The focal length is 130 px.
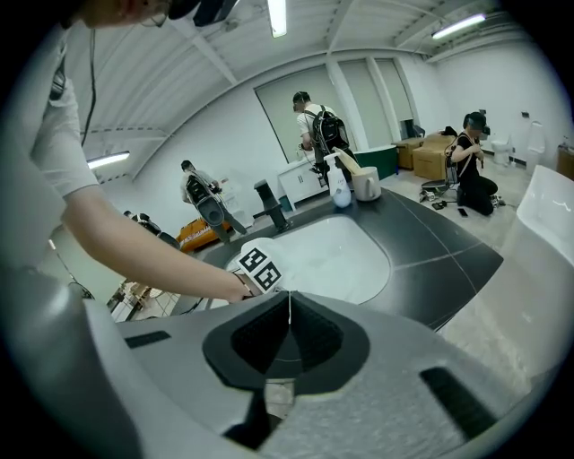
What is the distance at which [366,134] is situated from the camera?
2456 mm

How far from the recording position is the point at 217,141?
8.136 feet

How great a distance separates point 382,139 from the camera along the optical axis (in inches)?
97.86

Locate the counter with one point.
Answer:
[439,261]

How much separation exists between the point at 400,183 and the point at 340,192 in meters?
2.328

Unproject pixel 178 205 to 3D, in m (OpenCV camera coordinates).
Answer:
(-2.979, -0.528, 3.106)

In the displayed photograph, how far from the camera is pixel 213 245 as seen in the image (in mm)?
3014

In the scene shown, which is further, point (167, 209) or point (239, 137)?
point (167, 209)

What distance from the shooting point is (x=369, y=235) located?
0.953 feet

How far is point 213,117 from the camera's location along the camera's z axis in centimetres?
223.7

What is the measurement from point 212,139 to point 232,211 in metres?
1.679

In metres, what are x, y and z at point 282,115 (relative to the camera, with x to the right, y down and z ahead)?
(-0.122, -2.291, 2.370)

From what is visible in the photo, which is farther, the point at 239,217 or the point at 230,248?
the point at 239,217

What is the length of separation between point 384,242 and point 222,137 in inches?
131.08

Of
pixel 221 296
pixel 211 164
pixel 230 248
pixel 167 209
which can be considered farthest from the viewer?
pixel 167 209

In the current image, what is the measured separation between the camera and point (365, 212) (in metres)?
0.362

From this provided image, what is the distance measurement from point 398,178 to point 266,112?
2.902 meters

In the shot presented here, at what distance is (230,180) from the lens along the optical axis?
2.881 meters
